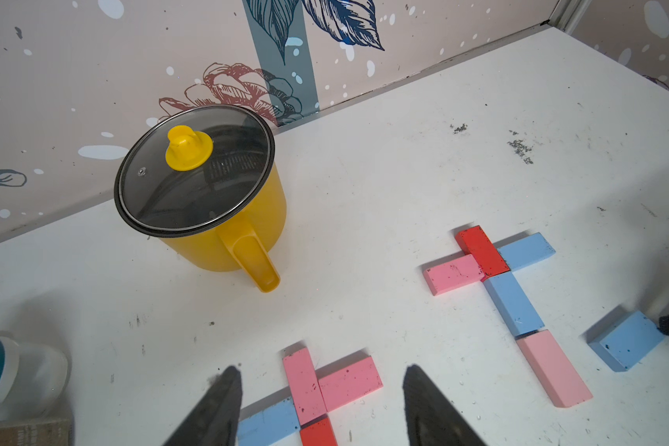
Sideways distance, fingertips to the pink block seen at (565,386) (centimeters)? Round it.
right 23
How far from the camera would you say the light blue block seen at (528,250) is (centimeters)? Round it. Digits only.
31
How far laterally do the gripper fingers have to travel to be aligned with the pink brick seen at (458,273) (centimeters)? Round it.
right 16
Project the fingertip-to-pink brick seen at (458,273) vector onto the approach axis: how long is it (centimeters)? Round it. Digits only.
19
Right or left: which way to slide the gripper toward the light blue block seen at (528,250)?
right
How far is the pink block seen at (565,386) beyond where the jaws currently end, along the gripper axis (centimeters)? Round it. Digits only.
10
